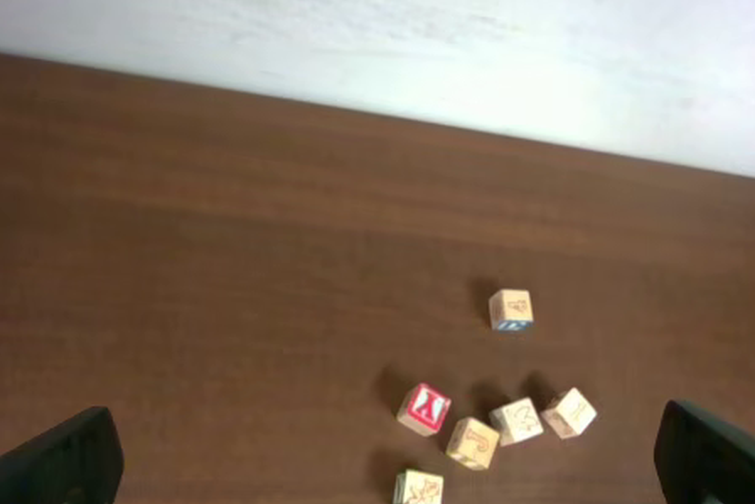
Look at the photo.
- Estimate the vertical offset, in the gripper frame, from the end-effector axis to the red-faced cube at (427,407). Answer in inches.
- 9.8 in down
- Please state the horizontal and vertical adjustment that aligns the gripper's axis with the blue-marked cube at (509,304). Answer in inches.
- 4.3 in to the right, 8.2 in down
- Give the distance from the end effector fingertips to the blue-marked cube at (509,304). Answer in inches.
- 17.1 in
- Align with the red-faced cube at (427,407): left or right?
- right
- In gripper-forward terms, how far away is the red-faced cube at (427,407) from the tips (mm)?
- 273 mm
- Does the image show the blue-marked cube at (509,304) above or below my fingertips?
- above
